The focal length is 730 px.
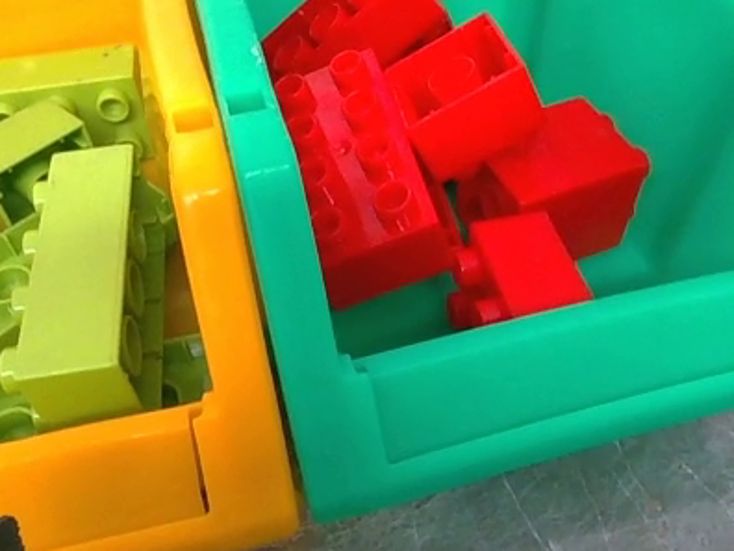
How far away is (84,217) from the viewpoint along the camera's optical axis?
155 mm

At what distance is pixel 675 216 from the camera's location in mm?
188

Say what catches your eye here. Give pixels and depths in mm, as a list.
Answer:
- green bin [575,370]: 139 mm

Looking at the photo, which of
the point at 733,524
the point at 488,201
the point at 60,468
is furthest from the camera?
the point at 488,201

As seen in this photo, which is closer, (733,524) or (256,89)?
(256,89)

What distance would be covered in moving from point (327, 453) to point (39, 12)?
0.168 metres

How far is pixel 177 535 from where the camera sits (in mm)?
128

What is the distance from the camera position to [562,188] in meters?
0.181

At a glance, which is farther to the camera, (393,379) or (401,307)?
(401,307)

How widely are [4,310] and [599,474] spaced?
0.498 feet

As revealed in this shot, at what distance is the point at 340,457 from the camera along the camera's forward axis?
12.9 centimetres

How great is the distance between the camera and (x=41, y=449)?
12.5 cm

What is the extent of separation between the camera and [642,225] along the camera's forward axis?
20.2 centimetres

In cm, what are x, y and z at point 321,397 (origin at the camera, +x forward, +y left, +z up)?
(12.7, 0.8, -2.1)

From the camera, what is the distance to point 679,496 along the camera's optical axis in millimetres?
163

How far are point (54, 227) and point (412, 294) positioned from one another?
0.093 m

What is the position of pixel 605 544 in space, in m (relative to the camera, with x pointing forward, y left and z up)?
(0.157, -0.052, -0.059)

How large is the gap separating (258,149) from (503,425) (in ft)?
0.222
